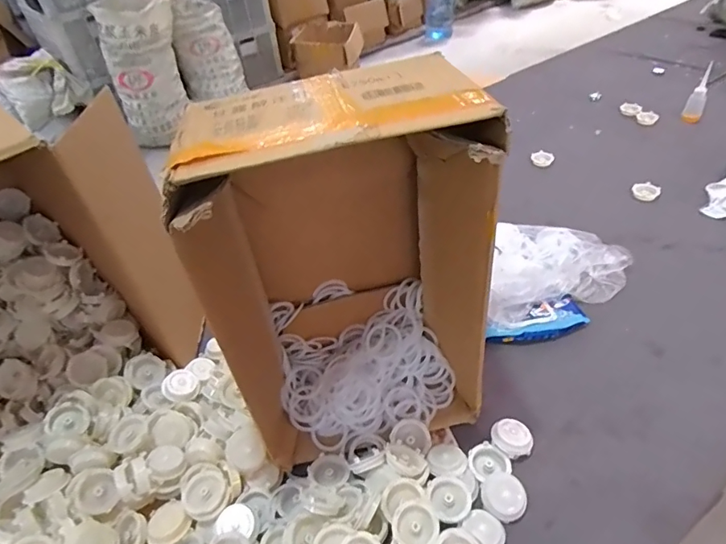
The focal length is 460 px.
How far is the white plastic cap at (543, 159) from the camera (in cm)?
127.0
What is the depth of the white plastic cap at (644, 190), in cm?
111.8
